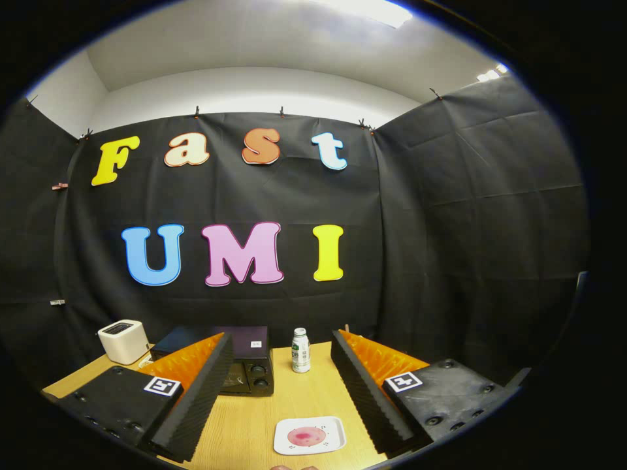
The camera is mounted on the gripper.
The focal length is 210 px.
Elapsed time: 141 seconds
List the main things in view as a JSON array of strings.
["black curtains", "colourful letters", "wooden table", "white box-like object", "black oven-like appliance", "white bottle", "white tray with pink design", "gripper jaws", "ceiling light"]
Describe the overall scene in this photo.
A fisheye view shows a light wooden table in front of black curtains decorated with large colourful letters. On the table are a white box-like object, a black oven-like appliance, a small white bottle and a white tray with a pink design. Two gripper jaws with orange parts reach in from the lower left and right.
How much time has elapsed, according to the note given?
141 seconds
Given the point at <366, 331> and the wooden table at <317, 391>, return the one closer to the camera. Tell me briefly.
Going with the wooden table at <317, 391>.
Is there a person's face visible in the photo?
No, there isn't.
